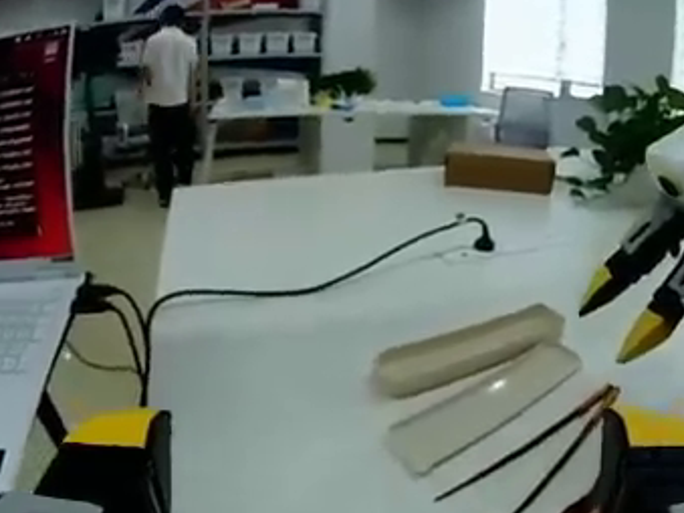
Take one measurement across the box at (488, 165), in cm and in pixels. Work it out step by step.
True span ≈ 29.5 cm
Opposite edges: (447, 162), (553, 172)
Span in pixels = √((553 − 447)² + (172 − 162)²) = 106 px
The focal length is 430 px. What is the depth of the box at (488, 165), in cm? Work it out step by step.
Depth = focal length × true span ÷ span in pixels = 430 × 29.5 ÷ 106 = 119.7 cm
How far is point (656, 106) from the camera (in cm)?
100.0
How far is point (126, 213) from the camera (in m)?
3.072
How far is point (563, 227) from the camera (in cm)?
88.7
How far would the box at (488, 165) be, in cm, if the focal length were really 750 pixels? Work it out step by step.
Depth = focal length × true span ÷ span in pixels = 750 × 29.5 ÷ 106 = 208.7 cm
